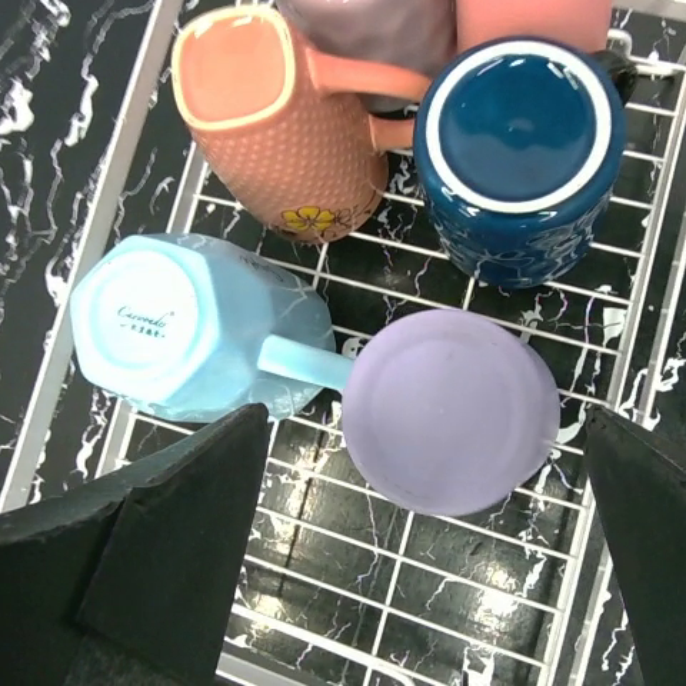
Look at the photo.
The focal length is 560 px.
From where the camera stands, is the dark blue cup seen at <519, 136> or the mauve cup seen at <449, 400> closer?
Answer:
The mauve cup.
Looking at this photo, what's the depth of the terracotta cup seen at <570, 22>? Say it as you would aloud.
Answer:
Two hundred thirty millimetres.
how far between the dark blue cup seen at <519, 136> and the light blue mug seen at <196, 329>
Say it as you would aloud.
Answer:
One hundred forty millimetres.
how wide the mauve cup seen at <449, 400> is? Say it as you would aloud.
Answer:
Sixty-two millimetres.
